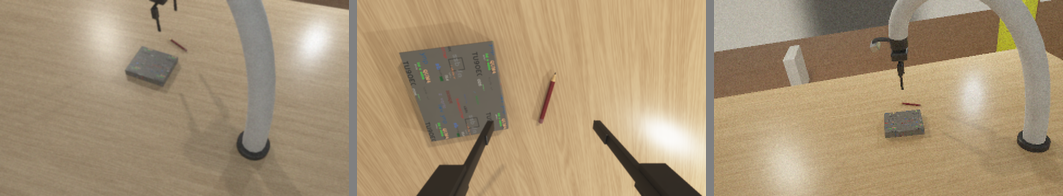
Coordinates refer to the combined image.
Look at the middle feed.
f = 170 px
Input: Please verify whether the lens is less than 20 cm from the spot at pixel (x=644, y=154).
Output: No
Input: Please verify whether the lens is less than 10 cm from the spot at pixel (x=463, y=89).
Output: No
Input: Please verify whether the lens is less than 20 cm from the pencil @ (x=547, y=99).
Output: No
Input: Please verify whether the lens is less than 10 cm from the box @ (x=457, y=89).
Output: No
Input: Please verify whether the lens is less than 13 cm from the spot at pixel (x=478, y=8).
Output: No
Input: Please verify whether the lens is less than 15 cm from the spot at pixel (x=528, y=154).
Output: No
